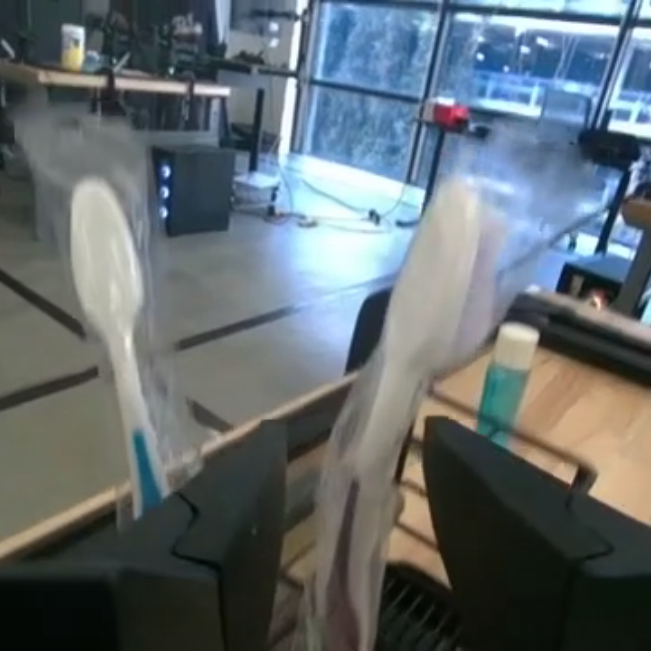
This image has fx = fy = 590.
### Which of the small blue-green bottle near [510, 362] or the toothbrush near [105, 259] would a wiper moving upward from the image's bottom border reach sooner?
the small blue-green bottle

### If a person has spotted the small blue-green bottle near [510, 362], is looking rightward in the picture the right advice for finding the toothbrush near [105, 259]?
no

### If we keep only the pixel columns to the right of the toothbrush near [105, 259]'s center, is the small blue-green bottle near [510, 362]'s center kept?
yes

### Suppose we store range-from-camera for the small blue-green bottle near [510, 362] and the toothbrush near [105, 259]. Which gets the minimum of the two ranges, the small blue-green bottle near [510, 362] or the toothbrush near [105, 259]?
the toothbrush

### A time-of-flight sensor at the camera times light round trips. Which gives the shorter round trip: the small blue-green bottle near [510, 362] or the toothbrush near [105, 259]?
the toothbrush

